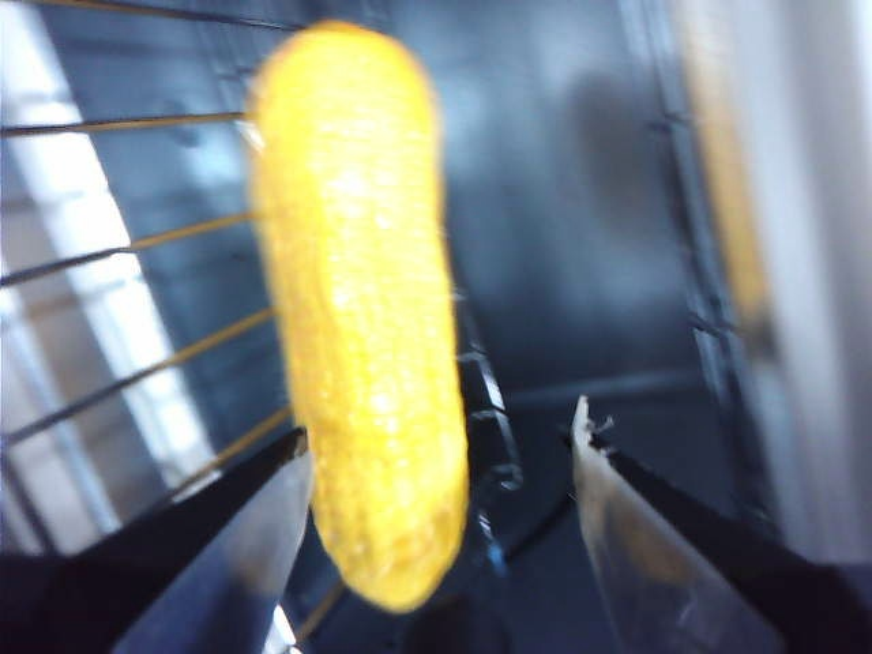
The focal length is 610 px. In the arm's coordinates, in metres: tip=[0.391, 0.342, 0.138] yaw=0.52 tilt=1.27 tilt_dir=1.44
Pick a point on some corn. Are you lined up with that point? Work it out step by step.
Corn: at (361, 314)
Where the gripper would land, going straight down: (446, 443)
Offset right in the image: about -0.029 m
Offset up in the image: about 0.019 m
Image right, in the arm's axes = (cos(yaw), sin(yaw)) = (cos(0.52), sin(0.52)) = (0.868, 0.497)
Image up, in the arm's axes = (-sin(yaw), cos(yaw)) = (-0.497, 0.868)
Move = offset right * image right + offset up * image up = -0.029 * (0.868, 0.497) + 0.019 * (-0.497, 0.868) = (-0.035, 0.002) m
Target = tip + move = (0.391, 0.342) + (-0.035, 0.002) = (0.356, 0.344) m
Distance to move = sqrt((-0.035)^2 + 0.002^2) = 0.035 m
Lined up (within 0.02 m)? 0.035 >= 0.02, so no
